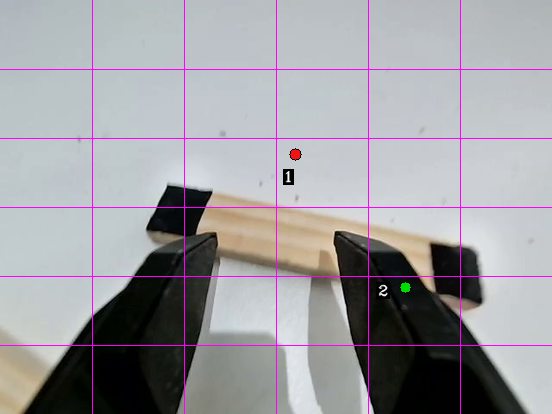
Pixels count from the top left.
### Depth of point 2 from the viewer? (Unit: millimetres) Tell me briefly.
Its depth is about 61 mm.

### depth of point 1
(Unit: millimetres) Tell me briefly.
144 mm.

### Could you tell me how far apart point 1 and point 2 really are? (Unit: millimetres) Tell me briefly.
Close to 99 mm.

